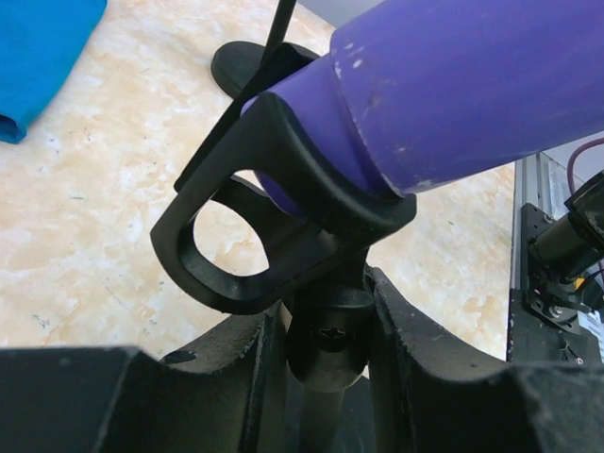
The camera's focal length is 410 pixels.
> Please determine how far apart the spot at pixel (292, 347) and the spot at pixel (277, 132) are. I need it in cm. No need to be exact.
Straight line: 6 cm.
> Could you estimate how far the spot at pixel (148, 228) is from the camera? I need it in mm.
About 297 mm.
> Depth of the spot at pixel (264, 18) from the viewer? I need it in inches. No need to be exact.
Looks like 23 in.
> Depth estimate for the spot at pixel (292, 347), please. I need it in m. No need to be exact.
It's roughly 0.11 m from the lens.
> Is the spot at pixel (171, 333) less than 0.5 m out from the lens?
Yes.
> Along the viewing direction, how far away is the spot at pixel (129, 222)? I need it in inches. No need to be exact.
Depth: 12 in.
